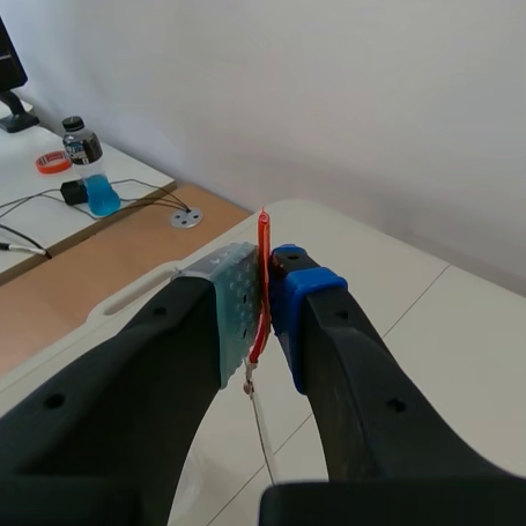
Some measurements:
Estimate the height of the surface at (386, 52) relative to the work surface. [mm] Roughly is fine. approx. 185 millimetres
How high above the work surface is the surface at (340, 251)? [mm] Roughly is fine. approx. 0 millimetres
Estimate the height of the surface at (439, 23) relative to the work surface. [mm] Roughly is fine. approx. 231 millimetres
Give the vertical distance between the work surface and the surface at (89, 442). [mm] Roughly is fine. approx. 329 millimetres
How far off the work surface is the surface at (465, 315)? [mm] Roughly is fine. approx. 0 millimetres
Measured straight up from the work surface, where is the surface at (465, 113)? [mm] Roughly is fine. approx. 130 millimetres
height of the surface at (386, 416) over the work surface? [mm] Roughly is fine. approx. 329 millimetres
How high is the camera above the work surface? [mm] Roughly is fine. approx. 388 millimetres
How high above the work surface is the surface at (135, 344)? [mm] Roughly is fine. approx. 327 millimetres
